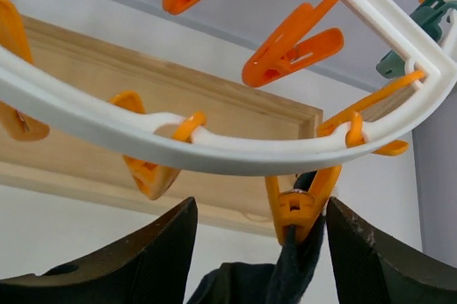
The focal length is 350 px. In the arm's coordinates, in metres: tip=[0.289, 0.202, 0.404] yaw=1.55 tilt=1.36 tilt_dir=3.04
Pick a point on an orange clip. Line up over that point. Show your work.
Orange clip: pixel (300, 200)
Where the gripper would land: (260, 202)
Gap right in the image ≈ 0.008 m
Gap up in the image ≈ -0.005 m
Image right, in the arm's axes = (cos(yaw), sin(yaw)) = (cos(1.55), sin(1.55)) = (0.021, 1.000)
Image up, in the arm's axes = (-sin(yaw), cos(yaw)) = (-1.000, 0.021)
Move = gap right × image right + gap up × image up = 0.008 × (0.021, 1.000) + (-0.005) × (-1.000, 0.021) = (0.005, 0.008) m
Goal = tip + move = (0.289, 0.202) + (0.005, 0.008) = (0.294, 0.210) m
Length of the move = √(0.005² + 0.008²) = 0.009 m
Lined up already (within 0.02 m)? 0.009 < 0.02, so yes
